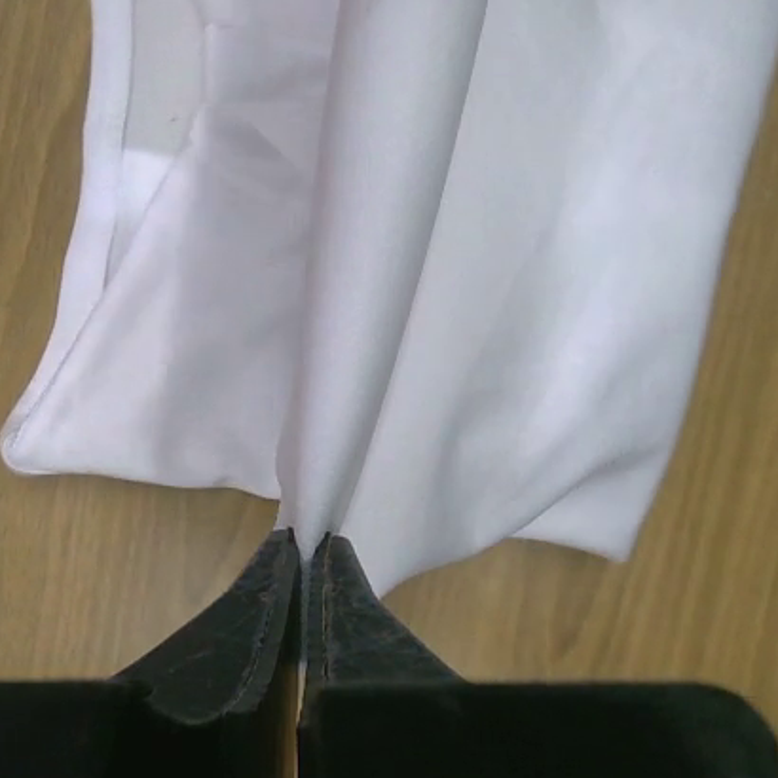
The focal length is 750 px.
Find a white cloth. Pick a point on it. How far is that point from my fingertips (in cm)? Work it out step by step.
Where the fingertips would meet: at (310, 547), depth ≈ 14.9 cm
White cloth: at (391, 266), depth ≈ 13.5 cm
Ahead = object depth - fingertip depth = 13.5 - 14.9 = -1.4 cm
Right of the fingertips ≈ 1.5 cm
Down from the fingertips ≈ -5.2 cm
Total distance = sqrt(ahead^2 + right^2 + down^2) = sqrt((-1.4)^2 + 1.5^2 + (-5.2)^2) = 5.6 cm
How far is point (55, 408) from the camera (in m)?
0.245
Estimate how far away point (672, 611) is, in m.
0.276
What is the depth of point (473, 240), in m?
0.178
